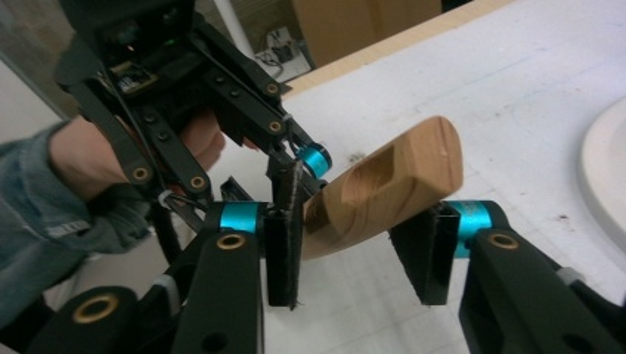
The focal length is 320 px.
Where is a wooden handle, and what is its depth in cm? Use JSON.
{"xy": [408, 176], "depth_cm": 7.2}
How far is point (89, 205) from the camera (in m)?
0.253
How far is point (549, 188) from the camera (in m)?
0.210
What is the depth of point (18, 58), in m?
2.200
